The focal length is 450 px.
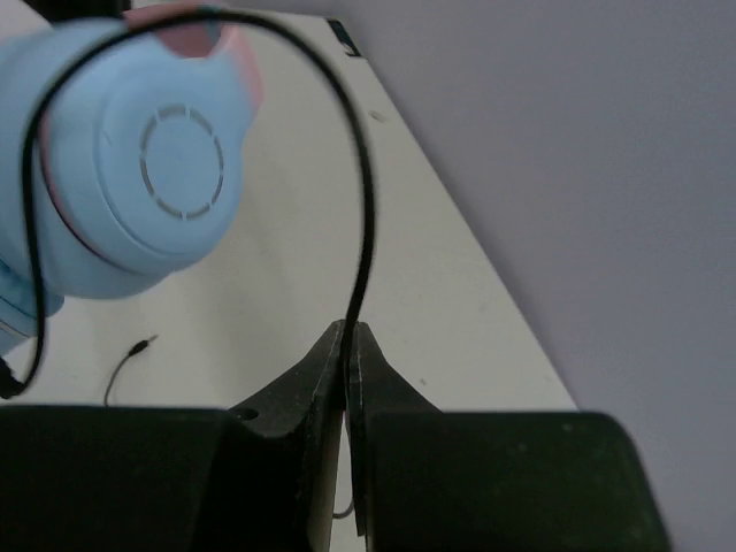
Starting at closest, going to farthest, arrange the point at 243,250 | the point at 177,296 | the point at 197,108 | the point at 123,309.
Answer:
1. the point at 197,108
2. the point at 123,309
3. the point at 177,296
4. the point at 243,250

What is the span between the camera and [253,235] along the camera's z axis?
0.560 meters

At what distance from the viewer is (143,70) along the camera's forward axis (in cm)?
11.7

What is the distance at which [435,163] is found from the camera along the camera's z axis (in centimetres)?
76.9

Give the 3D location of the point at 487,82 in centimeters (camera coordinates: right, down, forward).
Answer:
(17.3, -29.3, 65.4)

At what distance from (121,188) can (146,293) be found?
1.308ft

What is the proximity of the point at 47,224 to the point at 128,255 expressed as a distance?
20 millimetres

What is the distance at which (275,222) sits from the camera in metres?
0.583

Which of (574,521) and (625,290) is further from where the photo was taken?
(625,290)

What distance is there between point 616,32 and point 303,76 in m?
0.469

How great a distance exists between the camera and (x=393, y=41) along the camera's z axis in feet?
2.626

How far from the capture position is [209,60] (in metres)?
0.136

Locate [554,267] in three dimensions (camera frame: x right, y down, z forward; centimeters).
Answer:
(26.0, -2.2, 62.6)

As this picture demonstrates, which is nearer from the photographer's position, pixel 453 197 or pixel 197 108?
pixel 197 108

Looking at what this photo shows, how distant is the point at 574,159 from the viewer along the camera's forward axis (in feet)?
1.863

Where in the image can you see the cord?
[368, 205]

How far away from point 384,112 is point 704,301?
21.78 inches

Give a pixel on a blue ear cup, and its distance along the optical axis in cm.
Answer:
(150,173), 12.1 cm

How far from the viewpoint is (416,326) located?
1.915 feet
